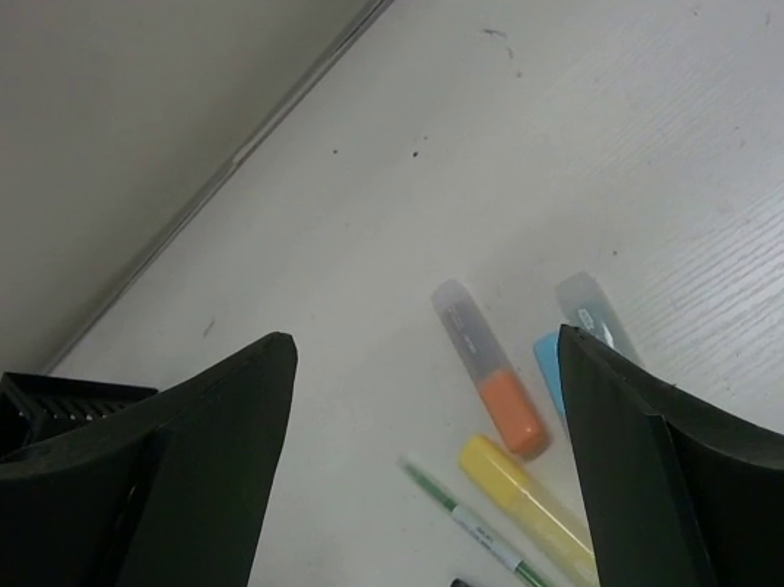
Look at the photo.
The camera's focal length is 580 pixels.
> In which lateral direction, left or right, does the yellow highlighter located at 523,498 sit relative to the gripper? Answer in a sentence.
To reach the yellow highlighter located at 523,498, the hand has to go right.
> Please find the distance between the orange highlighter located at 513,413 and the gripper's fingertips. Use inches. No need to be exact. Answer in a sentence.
The orange highlighter located at 513,413 sits 7 inches from the gripper's fingertips.
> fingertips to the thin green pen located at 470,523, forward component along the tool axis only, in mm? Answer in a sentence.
The axial distance from the jaws to the thin green pen located at 470,523 is 19 millimeters.
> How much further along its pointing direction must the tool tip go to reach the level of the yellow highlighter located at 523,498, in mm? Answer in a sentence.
The along-axis distance from the fingertips to the yellow highlighter located at 523,498 works out to 20 millimeters.
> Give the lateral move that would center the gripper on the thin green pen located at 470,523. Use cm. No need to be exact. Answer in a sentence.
To be in line with the thin green pen located at 470,523, the fingertips should slide 2 centimeters to the right.
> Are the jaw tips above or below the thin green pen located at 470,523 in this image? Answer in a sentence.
In the image, the jaw tips are above the thin green pen located at 470,523.
